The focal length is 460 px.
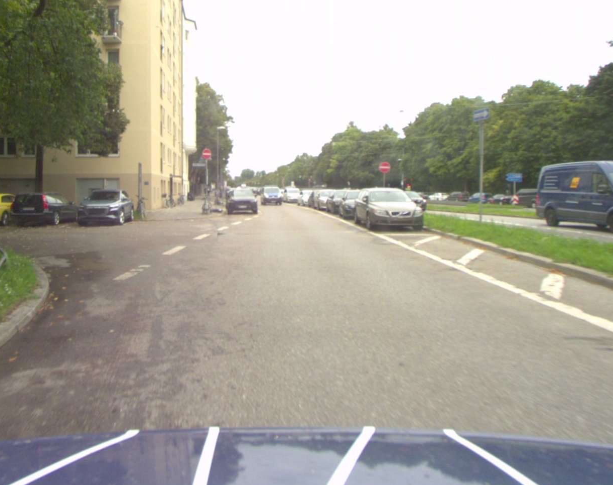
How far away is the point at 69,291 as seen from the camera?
7.14 meters

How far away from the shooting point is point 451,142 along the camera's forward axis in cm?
8175

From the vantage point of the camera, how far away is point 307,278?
829 cm

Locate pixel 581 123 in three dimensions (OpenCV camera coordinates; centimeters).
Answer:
(2824, -1305, 5519)

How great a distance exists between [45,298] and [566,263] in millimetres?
8751

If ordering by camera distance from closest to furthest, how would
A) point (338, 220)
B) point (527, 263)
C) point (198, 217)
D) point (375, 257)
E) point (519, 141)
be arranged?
point (527, 263) → point (375, 257) → point (338, 220) → point (198, 217) → point (519, 141)

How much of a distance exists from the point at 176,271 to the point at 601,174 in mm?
16474

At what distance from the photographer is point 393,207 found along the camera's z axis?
1644cm

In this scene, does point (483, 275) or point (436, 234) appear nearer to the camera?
point (483, 275)

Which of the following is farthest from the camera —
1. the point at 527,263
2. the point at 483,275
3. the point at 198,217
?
the point at 198,217

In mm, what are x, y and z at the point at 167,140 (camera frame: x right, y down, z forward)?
(-11393, -8154, 34872)

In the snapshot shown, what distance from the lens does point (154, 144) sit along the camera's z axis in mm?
28320

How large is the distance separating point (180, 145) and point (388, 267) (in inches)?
1562

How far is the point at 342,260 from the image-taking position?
1020cm

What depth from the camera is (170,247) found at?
40.8ft

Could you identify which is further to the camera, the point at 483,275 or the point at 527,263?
the point at 527,263

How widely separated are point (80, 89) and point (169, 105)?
1059 inches

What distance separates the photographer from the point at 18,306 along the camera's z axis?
218 inches

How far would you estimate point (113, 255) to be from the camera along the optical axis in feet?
35.9

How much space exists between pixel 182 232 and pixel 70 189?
15655 mm

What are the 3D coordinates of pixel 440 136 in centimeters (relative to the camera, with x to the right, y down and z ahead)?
(2126, -1808, 8232)

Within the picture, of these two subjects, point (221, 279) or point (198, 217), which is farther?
point (198, 217)

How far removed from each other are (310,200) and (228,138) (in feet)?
98.1
